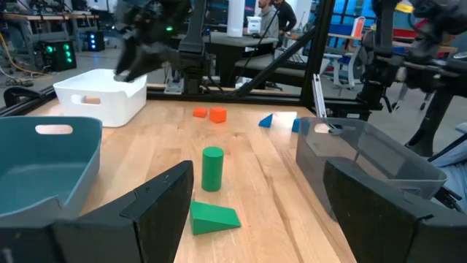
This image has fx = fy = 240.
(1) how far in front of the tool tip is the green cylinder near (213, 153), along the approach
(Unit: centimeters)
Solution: 20.3
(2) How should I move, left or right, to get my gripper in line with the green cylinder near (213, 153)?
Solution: left
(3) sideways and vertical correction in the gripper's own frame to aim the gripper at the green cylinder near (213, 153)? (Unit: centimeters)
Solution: 4.1 to the left, 8.2 down
